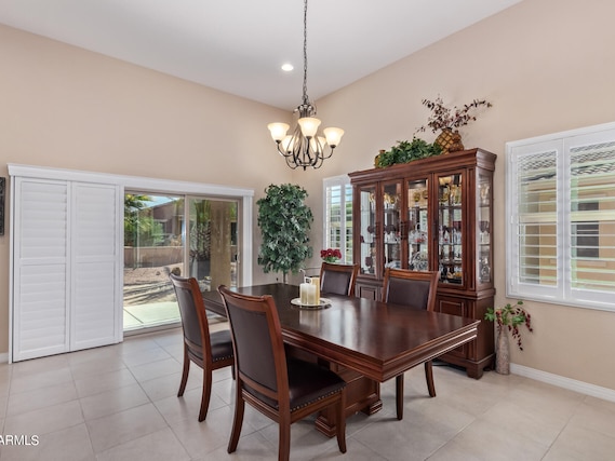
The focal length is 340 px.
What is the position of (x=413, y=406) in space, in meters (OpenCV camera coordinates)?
(0.84, 1.39, 2.65)

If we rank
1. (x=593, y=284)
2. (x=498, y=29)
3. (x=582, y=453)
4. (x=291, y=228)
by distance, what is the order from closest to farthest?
1. (x=582, y=453)
2. (x=593, y=284)
3. (x=498, y=29)
4. (x=291, y=228)

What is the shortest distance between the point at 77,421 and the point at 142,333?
86.4 inches

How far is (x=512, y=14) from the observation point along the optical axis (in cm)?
328

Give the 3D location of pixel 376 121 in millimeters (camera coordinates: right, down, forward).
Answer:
(962, -1515, 4667)

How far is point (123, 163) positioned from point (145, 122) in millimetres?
638

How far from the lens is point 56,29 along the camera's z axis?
3672 mm

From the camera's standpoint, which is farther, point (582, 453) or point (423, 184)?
point (423, 184)

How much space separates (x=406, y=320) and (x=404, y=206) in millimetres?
1872

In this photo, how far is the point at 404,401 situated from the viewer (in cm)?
274

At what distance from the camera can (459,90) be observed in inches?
146

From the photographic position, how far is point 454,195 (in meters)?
3.38

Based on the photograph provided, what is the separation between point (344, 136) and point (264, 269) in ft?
7.99

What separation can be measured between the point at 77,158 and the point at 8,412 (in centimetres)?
270

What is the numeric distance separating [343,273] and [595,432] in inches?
86.0

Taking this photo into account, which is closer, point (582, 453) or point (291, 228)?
point (582, 453)

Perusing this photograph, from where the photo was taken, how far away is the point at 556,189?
3.01 meters

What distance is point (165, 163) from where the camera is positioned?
4.67 metres

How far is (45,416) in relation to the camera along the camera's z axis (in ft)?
8.27

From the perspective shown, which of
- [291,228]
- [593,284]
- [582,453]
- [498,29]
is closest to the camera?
[582,453]

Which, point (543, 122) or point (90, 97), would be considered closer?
point (543, 122)

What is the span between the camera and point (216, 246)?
17.4 ft

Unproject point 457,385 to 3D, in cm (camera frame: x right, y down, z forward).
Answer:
(134, 139, 300)
